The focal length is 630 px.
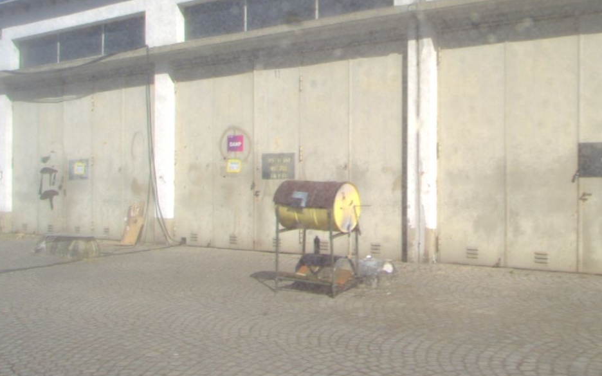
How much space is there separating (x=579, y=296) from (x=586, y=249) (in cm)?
158

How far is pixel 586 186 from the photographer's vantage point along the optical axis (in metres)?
8.50

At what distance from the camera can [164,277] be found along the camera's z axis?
9262mm

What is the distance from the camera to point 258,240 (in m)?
12.1

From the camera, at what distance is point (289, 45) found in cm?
1170

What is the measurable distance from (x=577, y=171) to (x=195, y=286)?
5446 mm

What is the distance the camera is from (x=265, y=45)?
466 inches

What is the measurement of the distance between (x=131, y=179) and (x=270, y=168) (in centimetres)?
391

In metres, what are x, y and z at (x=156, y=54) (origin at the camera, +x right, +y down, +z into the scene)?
(-2.96, -2.67, 13.46)

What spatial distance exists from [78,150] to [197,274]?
7341mm

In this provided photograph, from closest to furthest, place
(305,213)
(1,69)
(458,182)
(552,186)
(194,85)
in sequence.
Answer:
(305,213) → (552,186) → (458,182) → (194,85) → (1,69)

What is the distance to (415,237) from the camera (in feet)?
32.7

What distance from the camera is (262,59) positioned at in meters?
12.1

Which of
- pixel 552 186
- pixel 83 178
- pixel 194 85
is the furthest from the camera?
pixel 83 178

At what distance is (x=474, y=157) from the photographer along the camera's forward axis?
31.1ft

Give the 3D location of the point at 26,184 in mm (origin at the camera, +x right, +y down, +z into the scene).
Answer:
(-6896, -100, 16820)

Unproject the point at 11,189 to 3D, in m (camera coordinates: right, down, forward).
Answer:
(-7.40, 0.02, 17.18)

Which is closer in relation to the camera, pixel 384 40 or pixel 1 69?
pixel 384 40

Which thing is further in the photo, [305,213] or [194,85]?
[194,85]

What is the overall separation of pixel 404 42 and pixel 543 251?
3.92m

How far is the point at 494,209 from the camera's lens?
9.32 m

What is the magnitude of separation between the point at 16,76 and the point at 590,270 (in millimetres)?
14429

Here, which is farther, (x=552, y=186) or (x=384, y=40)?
(x=384, y=40)
